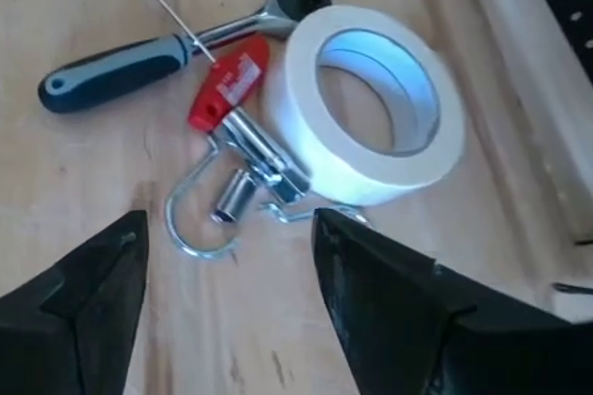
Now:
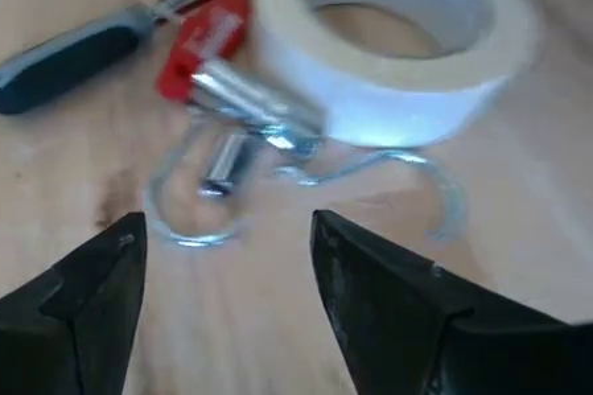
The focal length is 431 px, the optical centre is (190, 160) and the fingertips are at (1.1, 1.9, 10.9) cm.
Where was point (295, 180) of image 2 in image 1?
[277, 216]
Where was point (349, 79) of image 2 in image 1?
[335, 159]
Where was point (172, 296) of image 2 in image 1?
[178, 293]
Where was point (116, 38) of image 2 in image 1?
[163, 66]
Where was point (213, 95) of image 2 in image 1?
[231, 136]
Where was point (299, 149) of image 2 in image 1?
[286, 196]
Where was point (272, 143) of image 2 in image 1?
[268, 186]
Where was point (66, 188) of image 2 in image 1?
[102, 188]
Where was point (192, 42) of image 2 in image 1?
[223, 86]
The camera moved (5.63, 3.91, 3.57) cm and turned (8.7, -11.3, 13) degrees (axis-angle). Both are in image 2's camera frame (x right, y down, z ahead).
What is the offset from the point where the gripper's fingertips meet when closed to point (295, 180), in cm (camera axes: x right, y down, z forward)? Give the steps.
In image 1: (277, 216)
Lens distortion: small
Corrected for the turn = (277, 216) rotated by (-8.7, 11.3, -13) degrees = (394, 256)
Shift in x = 394 − 295 = 99 px
Pixels from centre = 394 − 190 = 204 px
Depth = (focal length × move right − pixels from centre × move ahead) / shift = (431 × 5.63 − 204 × 3.57) / 99 = (2426.53 − 728.28) / 99 = 1698.25 / 99 = 17.2 cm
Right of the camera = (x − centre x) × depth / focal length = (295 − 190) × 17.2 / 431 = 4.2 cm
Down from the camera = (y − centre y) × depth / focal length = (180 − 160) × 17.2 / 431 = 0.8 cm
Offset = (right, down, depth) − fingertips = (4.2, 0.8, 17.2) − (1.1, 1.9, 10.9) = (3.1, -1.1, 6.3) cm
Between the fingers? no
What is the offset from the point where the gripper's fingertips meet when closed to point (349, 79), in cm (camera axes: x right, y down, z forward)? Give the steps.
In image 1: (335, 159)
Lens distortion: small
Corrected for the turn = (335, 159) rotated by (-8.7, 11.3, -13) degrees = (442, 181)
Shift in y = 181 − 79 = 102 px
Pixels from centre = 181 − 160 = 21 px
Depth = (focal length × move down − pixels from centre × move ahead) / shift = (431 × 3.91 − 21 × 3.57) / 102 = (1685.21 − 74.97) / 102 = 1610.24 / 102 = 15.8 cm
Right of the camera = (x − centre x) × depth / focal length = (349 − 190) × 15.8 / 431 = 5.8 cm
Down from the camera = (y − centre y) × depth / focal length = (79 − 160) × 15.8 / 431 = -3.0 cm
Offset = (right, down, depth) − fingertips = (5.8, -3.0, 15.8) − (1.1, 1.9, 10.9) = (4.7, -4.9, 4.9) cm
Between the fingers? no
